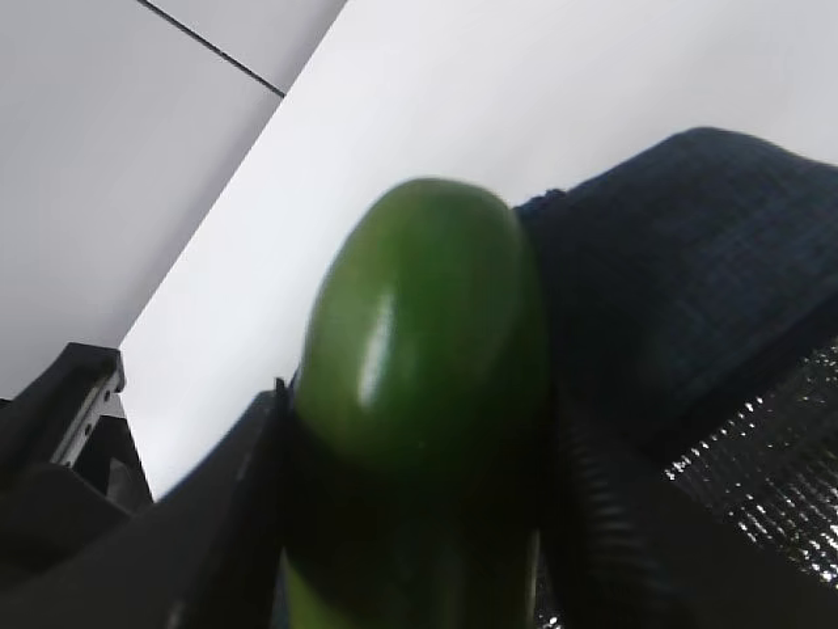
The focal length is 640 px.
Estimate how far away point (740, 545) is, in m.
0.07
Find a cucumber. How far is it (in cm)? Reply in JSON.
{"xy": [420, 389], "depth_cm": 9.2}
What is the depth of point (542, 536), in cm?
10.7
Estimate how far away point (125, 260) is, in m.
0.75
